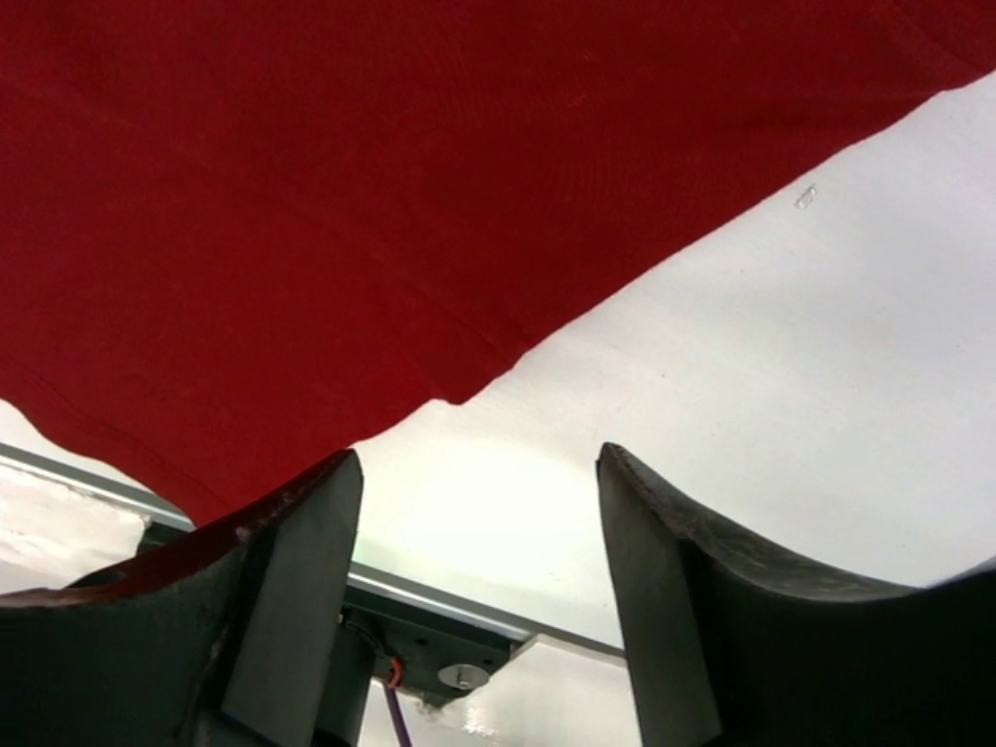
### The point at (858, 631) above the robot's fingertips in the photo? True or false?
False

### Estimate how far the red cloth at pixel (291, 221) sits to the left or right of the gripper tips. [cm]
Left by 5.7 cm

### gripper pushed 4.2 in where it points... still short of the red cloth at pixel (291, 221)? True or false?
False

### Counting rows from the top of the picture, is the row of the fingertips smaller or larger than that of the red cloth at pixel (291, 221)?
Larger

